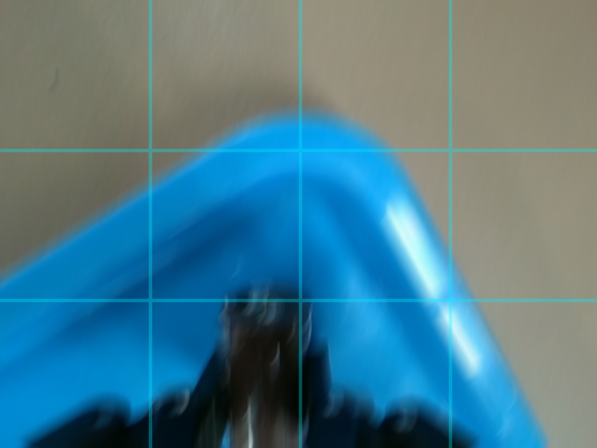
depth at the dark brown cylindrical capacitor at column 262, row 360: 12.8 cm
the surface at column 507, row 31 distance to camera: 14.4 cm
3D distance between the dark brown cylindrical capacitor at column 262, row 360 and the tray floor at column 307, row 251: 4.3 cm
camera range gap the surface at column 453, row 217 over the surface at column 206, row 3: 2.2 cm
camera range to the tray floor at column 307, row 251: 15.4 cm
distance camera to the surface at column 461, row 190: 15.5 cm
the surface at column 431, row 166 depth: 15.3 cm
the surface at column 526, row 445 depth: 14.4 cm
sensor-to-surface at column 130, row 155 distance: 14.4 cm
